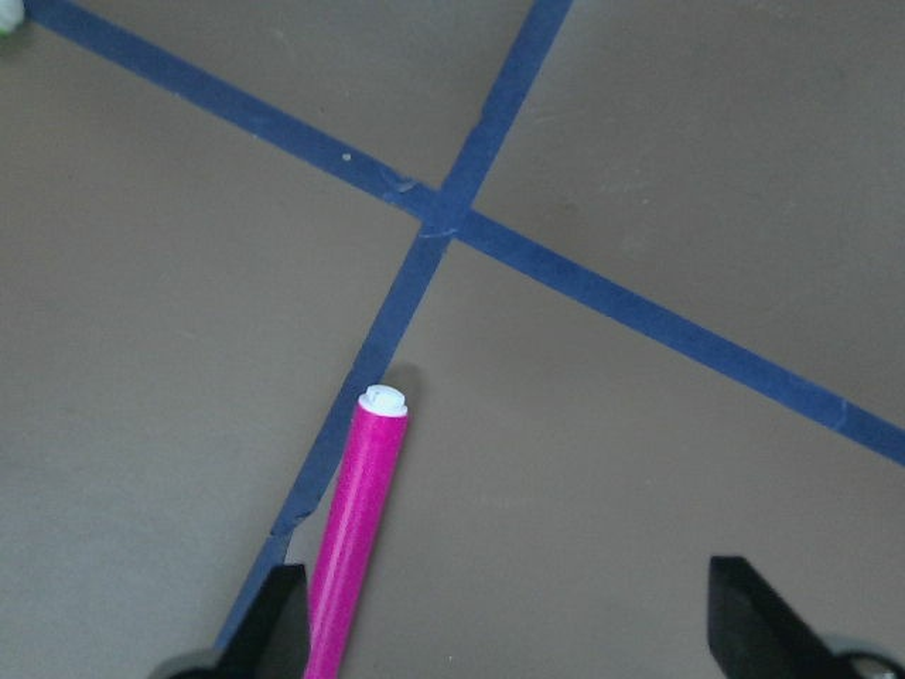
Q: Hey, is the pink pen at (382, 413) within 10 cm of your fingertips right now?
A: Yes.
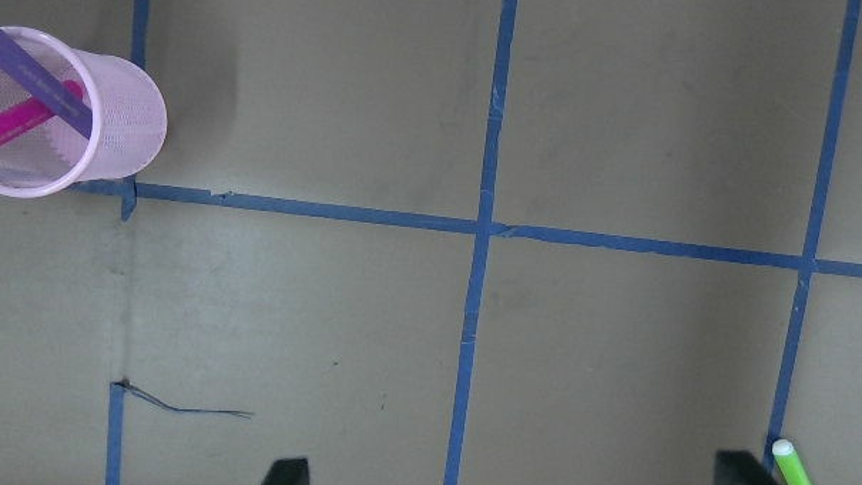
Q: Hey, is the pink pen at (26, 114) within 20 cm of your fingertips right now?
A: No.
